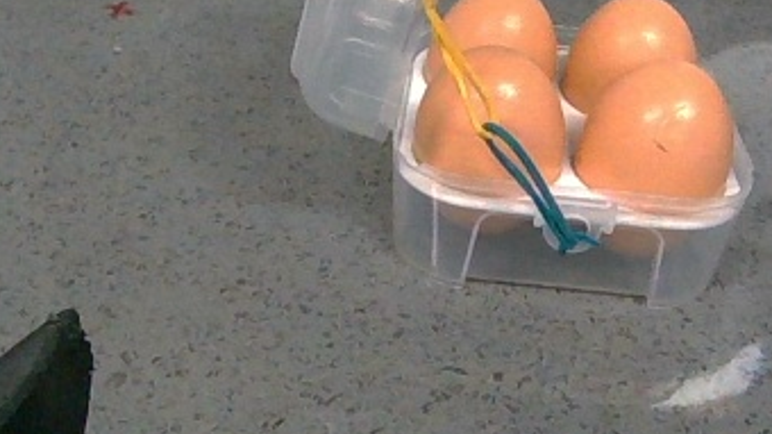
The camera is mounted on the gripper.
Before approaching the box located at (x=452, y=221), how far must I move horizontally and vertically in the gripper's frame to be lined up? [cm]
right 1.2, down 7.0
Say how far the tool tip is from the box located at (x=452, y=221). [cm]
14.6
